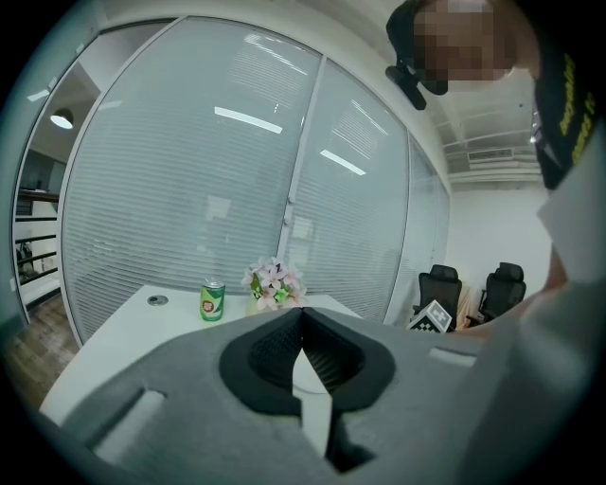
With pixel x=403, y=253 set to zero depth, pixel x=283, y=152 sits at -55.8 cm.
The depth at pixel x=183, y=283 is 44.7 cm.
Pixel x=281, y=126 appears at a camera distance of 56.2 cm.
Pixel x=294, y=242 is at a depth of 65.3 cm.
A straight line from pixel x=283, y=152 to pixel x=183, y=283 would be 69.5 cm long.
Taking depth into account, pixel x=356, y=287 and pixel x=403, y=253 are 65.2 cm apart.
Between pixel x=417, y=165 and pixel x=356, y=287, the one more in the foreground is pixel x=356, y=287.
